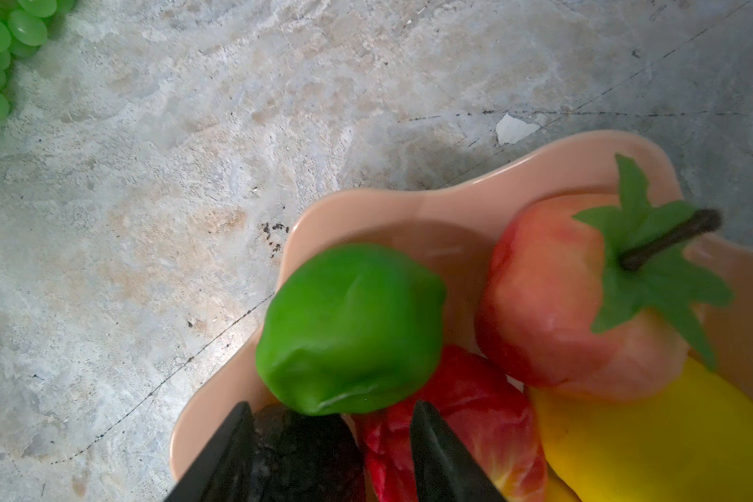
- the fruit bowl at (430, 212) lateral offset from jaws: 4 cm right
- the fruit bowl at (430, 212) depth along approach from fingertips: 5 cm
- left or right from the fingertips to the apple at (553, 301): right
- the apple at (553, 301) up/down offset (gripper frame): 3 cm up
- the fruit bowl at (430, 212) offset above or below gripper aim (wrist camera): 4 cm up
